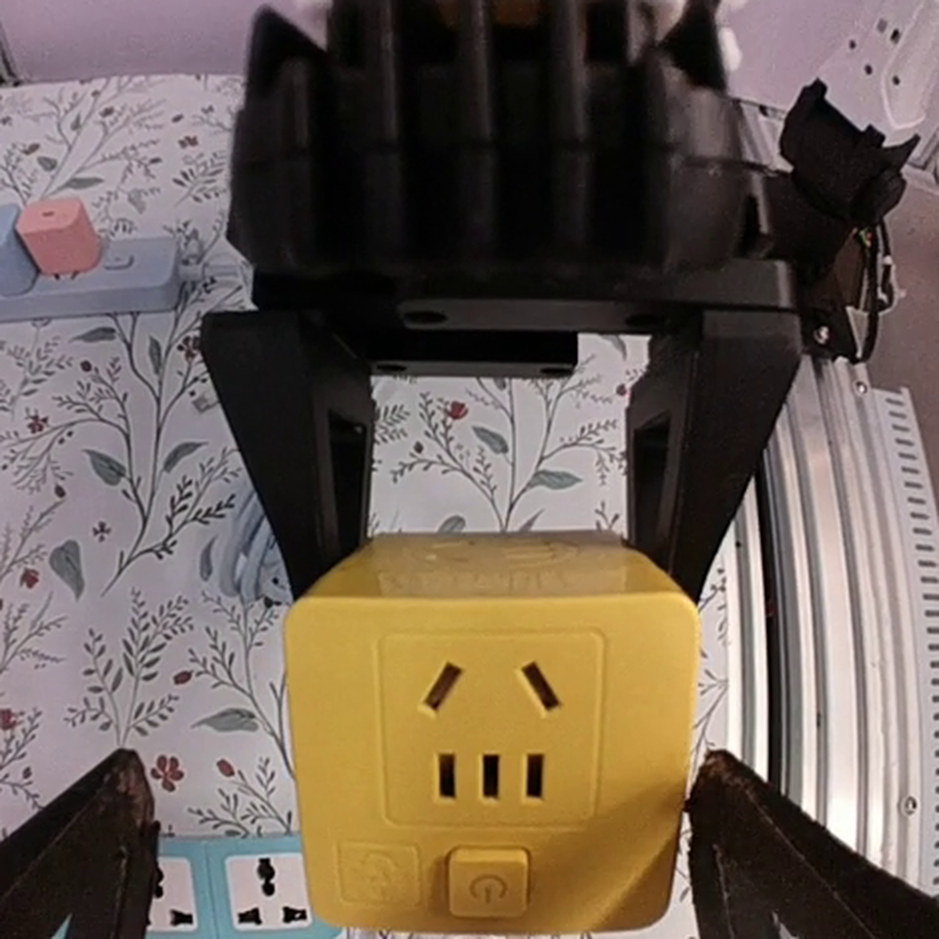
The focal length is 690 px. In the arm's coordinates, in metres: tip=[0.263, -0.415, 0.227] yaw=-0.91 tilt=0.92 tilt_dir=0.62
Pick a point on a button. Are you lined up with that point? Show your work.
Button: at (486, 877)
Going straight down, the gripper lands at: (421, 801)
Error right in the picture ≈ 0.009 m
Error up in the picture ≈ -0.012 m
Picture right, in the arm's axes = (cos(yaw), sin(yaw)) = (cos(-0.91), sin(-0.91)) = (0.614, -0.790)
Picture up, in the arm's axes = (-sin(yaw), cos(yaw)) = (0.790, 0.614)
Move = error right × picture right + error up × picture up = 0.009 × (0.614, -0.790) + (-0.012) × (0.790, 0.614) = (-0.004, -0.014) m
New position = tip + move = (0.263, -0.415) + (-0.004, -0.014) = (0.259, -0.429) m
Distance to move = √((-0.004)² + (-0.014)²) = 0.015 m
Lined up (within 0.02 m)? 0.015 < 0.02, so yes
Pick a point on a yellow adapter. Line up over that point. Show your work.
Yellow adapter: at (494, 687)
Going straight down, the gripper lands at: (421, 801)
Error right in the picture ≈ 0.009 m
Error up in the picture ≈ 0.016 m
Picture right, in the arm's axes = (cos(yaw), sin(yaw)) = (cos(-0.91), sin(-0.91)) = (0.614, -0.790)
Picture up, in the arm's axes = (-sin(yaw), cos(yaw)) = (0.790, 0.614)
Move = error right × picture right + error up × picture up = 0.009 × (0.614, -0.790) + 0.016 × (0.790, 0.614) = (0.018, 0.003) m
New position = tip + move = (0.263, -0.415) + (0.018, 0.003) = (0.281, -0.412) m
Distance to move = √(0.018² + 0.003²) = 0.018 m
Lined up before moving (within 0.02 m)? 0.018 < 0.02, so yes
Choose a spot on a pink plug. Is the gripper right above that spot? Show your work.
Pink plug: at (57, 231)
Going straight down, the gripper lands at: (421, 801)
Error right in the picture ≈ -0.209 m
Error up in the picture ≈ 0.282 m
Picture right, in the arm's axes = (cos(yaw), sin(yaw)) = (cos(-0.91), sin(-0.91)) = (0.614, -0.790)
Picture up, in the arm's axes = (-sin(yaw), cos(yaw)) = (0.790, 0.614)
Move = error right × picture right + error up × picture up = -0.209 × (0.614, -0.790) + 0.282 × (0.790, 0.614) = (0.094, 0.338) m
New position = tip + move = (0.263, -0.415) + (0.094, 0.338) = (0.357, -0.077) m
Distance to move = √(0.094² + 0.338²) = 0.351 m
Lined up (within 0.02 m)? 0.351 ≥ 0.02, so no
